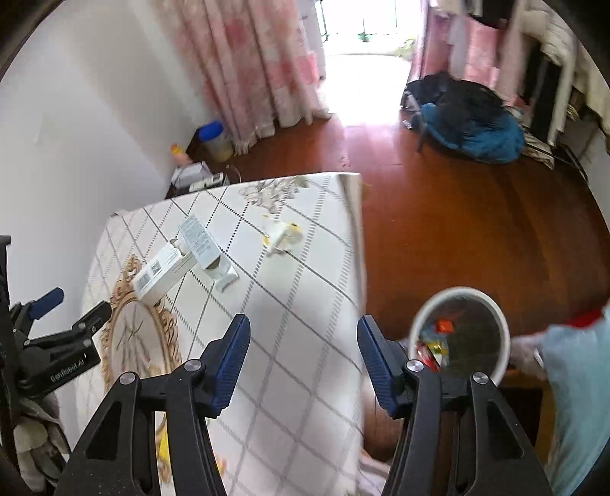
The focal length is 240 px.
- Check whether the distance from the camera to point column 458, row 245 is below 100cm. Yes or no?
- Yes.
- Order point column 454, row 182 and point column 344, row 115 by distance to the camera: which is closest?
- Point column 454, row 182.
- How far is point column 119, row 366 from where the picture was taken?
- 27.3cm.
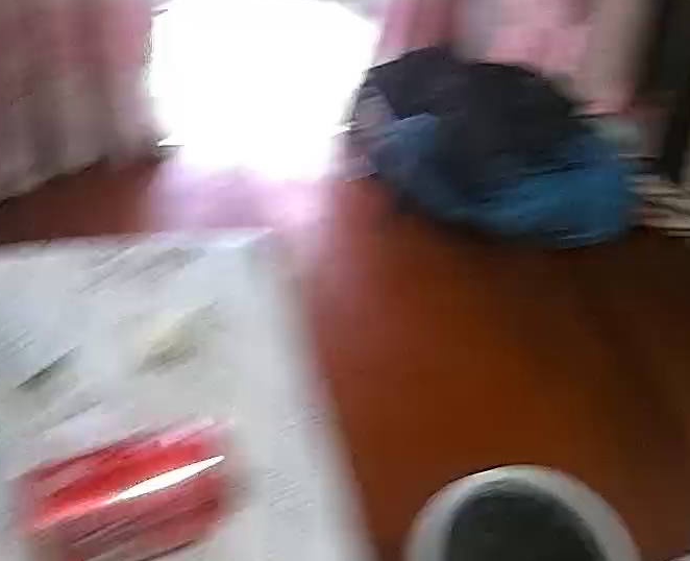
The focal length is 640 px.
- Check whether the distance from the camera to point column 427, row 234 is below 250cm. Yes or no?
- Yes.
- Order point column 148, row 404 and point column 408, row 243 by distance to the camera: which is closest?
- Point column 148, row 404.
- How far is point column 385, row 205 from where the picture was taken?
- 139.2cm.
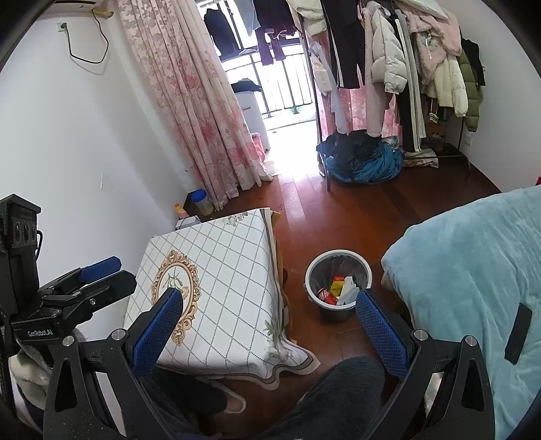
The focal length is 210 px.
- Check whether the distance from the camera to point column 193, row 213 is below 120cm. Yes or no?
- No.
- Order point column 93, row 257 and point column 278, row 123 by distance to the camera: which is closest?
- Point column 93, row 257.
- How far is point column 300, row 158 from where the picture was taken?
- 186.3cm.
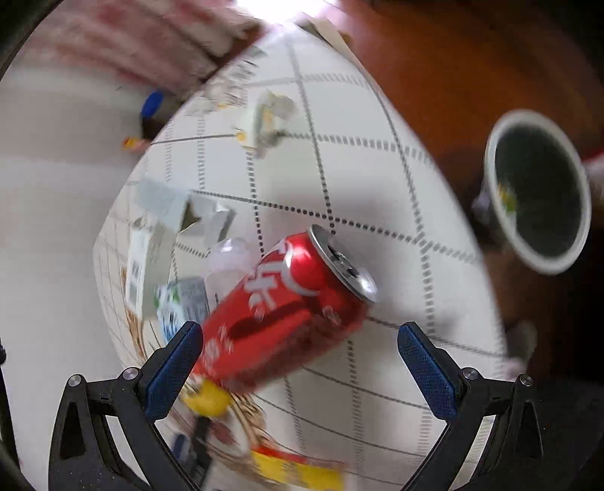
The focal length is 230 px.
- Check whether the distance from the camera to point column 359, row 410 is below 7cm. Yes or no?
- No.
- Order point column 484, row 357 and point column 141, row 317 by distance to the camera: which is closest?
- Point column 484, row 357.
- How far is point column 259, row 339 from where the picture was taken?
- 11.7cm.
